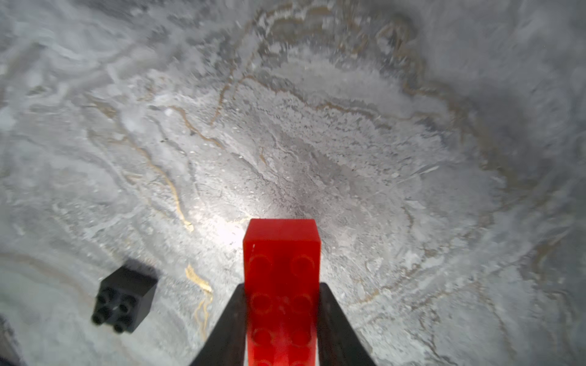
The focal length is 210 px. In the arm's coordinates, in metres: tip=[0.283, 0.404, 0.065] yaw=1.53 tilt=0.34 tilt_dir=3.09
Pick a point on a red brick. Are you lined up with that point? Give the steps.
Red brick: at (280, 249)
Going straight down, the gripper lands at: (285, 296)
Offset right in the picture ~ -0.002 m
Offset up in the picture ~ 0.026 m
Picture right, in the arm's axes = (cos(yaw), sin(yaw)) = (cos(1.53), sin(1.53)) = (0.041, 0.999)
Picture up, in the arm's axes = (-sin(yaw), cos(yaw)) = (-0.999, 0.041)
Move = offset right * picture right + offset up * picture up = -0.002 * (0.041, 0.999) + 0.026 * (-0.999, 0.041) = (-0.026, -0.001) m
New position = tip + move = (0.283, 0.404) + (-0.026, -0.001) = (0.257, 0.403) m
Length of the move = sqrt((-0.026)**2 + (-0.001)**2) = 0.026 m
Lined up (within 0.02 m)? 0.026 >= 0.02, so no
